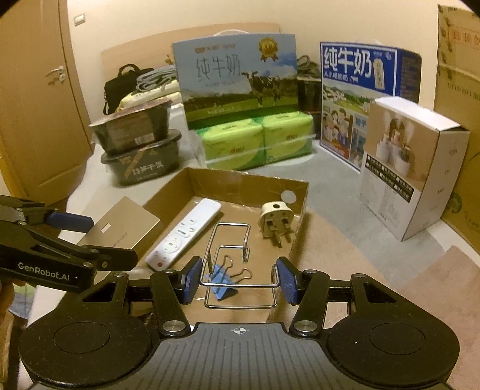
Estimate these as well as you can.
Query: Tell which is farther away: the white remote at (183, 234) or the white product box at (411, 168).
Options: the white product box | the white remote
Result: the white remote
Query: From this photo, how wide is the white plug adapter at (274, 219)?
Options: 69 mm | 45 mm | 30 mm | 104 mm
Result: 45 mm
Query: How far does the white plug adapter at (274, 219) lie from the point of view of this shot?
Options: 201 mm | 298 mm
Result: 298 mm
